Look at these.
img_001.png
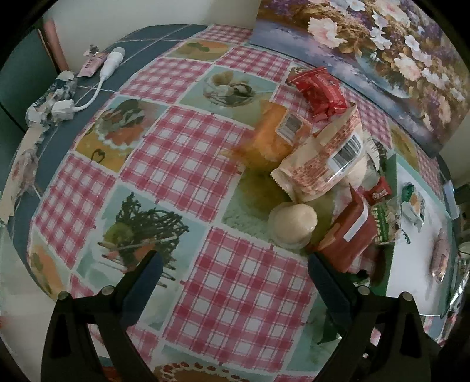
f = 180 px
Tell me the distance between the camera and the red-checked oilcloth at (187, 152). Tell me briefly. The depth of the red-checked oilcloth at (187, 152) is 0.192 m.
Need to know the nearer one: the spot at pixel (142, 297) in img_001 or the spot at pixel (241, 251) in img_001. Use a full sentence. Of the two, the spot at pixel (142, 297) in img_001 and the spot at pixel (241, 251) in img_001, the one nearest the camera is the spot at pixel (142, 297) in img_001.
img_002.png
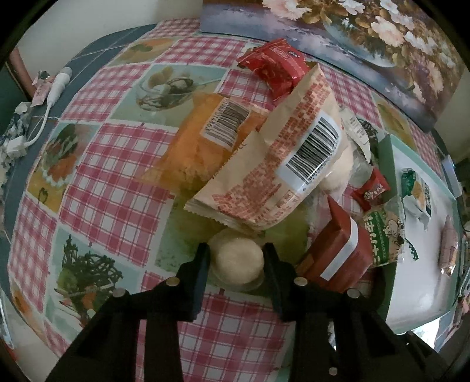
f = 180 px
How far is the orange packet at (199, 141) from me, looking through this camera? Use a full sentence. The estimated depth of the orange packet at (199, 141) from the camera is 0.108 m.
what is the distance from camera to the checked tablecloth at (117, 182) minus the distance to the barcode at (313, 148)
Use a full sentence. The additional distance from the camera to the checked tablecloth at (117, 182), beyond the barcode at (313, 148), is 0.062 m.
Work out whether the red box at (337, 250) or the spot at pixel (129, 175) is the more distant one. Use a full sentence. Given the red box at (337, 250) and the spot at pixel (129, 175), the farther one from the lens is the spot at pixel (129, 175).
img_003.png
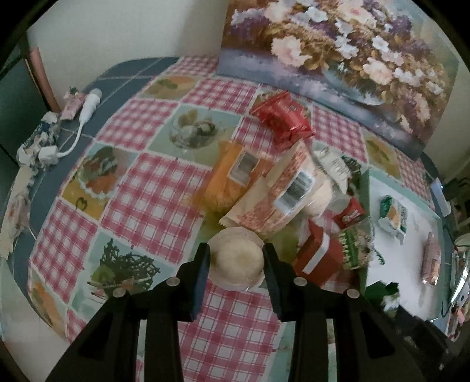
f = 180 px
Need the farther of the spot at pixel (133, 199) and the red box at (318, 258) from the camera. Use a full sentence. In terms of distance to the camera, between the spot at pixel (133, 199) and the red box at (318, 258) the larger belongs to the spot at pixel (133, 199).
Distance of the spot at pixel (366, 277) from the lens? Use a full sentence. Seen from the camera, the spot at pixel (366, 277) lies at a depth of 0.154 m.
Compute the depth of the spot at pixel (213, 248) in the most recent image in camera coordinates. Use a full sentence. The distance between the camera and the spot at pixel (213, 248) in the most recent image comes out to 0.118 m.
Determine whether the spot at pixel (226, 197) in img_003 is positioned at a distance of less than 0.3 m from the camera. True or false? True.
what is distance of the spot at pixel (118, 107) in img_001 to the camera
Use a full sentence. The distance from the camera to the spot at pixel (118, 107) in img_001 is 0.209 m.
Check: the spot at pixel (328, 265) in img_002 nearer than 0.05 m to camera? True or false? False.
